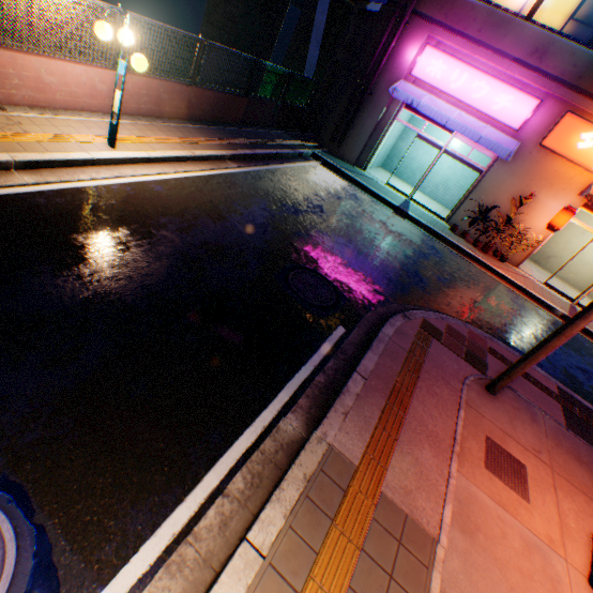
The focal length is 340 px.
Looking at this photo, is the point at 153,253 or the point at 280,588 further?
the point at 153,253

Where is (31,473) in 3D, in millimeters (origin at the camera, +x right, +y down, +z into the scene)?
(-2199, 1460, 2820)

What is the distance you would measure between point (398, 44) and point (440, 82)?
2234 millimetres

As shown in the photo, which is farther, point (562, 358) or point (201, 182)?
point (562, 358)

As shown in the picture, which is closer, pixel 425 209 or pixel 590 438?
pixel 590 438

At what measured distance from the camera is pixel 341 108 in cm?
1479

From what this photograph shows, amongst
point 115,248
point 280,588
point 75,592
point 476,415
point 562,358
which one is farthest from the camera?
point 562,358

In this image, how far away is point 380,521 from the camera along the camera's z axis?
370cm

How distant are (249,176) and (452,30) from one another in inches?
375

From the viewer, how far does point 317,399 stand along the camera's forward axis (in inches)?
188

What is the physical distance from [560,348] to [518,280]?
11.4ft

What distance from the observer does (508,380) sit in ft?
20.3

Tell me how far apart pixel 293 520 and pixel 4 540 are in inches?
89.3

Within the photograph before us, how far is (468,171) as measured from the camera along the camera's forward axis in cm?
1639

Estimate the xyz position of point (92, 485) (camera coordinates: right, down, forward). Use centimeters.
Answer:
(-176, 162, 296)

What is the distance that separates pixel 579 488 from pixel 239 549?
18.1 ft

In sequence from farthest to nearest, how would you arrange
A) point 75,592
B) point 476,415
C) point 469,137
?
1. point 469,137
2. point 476,415
3. point 75,592

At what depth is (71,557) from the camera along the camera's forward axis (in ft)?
8.51

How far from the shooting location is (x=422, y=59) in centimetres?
1291

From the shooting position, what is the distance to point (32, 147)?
5.76 meters

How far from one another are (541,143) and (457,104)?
3.33 m

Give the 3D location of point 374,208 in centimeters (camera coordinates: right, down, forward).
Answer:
(287, -333, 1277)

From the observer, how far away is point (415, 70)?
43.1 ft
